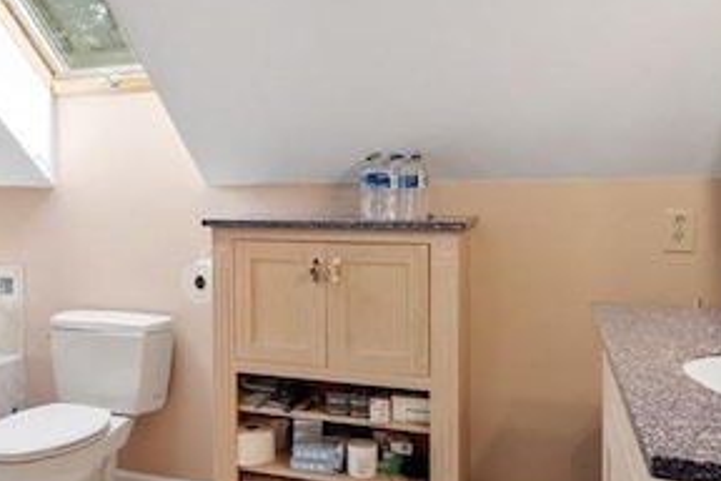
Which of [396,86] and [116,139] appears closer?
[396,86]

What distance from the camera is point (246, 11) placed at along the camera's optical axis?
5.89ft

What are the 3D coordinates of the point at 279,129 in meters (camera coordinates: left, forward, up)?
(0.27, 2.13, 0.37)

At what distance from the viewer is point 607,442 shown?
152 cm

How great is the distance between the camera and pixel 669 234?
204 cm

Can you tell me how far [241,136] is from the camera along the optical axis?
2174 mm

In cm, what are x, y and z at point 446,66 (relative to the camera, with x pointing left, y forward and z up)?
(-23, 186, 50)

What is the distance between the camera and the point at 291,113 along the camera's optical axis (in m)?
2.08

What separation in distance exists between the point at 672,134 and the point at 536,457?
1.07 m

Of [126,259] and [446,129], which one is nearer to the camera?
[446,129]

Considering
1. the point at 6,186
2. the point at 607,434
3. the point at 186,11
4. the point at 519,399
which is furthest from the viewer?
the point at 6,186

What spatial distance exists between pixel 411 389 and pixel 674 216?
0.93m

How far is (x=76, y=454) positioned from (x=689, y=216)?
78.2 inches

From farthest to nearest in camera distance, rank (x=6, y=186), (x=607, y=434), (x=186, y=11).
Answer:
(x=6, y=186) > (x=186, y=11) > (x=607, y=434)

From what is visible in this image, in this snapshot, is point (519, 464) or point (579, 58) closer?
point (579, 58)

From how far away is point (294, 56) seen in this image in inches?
74.7

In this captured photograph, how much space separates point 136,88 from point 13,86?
0.47 metres

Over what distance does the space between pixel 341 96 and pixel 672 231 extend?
106cm

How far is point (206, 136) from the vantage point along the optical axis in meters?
2.20

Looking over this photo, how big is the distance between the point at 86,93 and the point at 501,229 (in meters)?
1.65

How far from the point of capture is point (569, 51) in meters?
1.77

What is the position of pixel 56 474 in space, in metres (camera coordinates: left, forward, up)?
(0.93, 2.00, -0.71)

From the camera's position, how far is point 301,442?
7.10ft
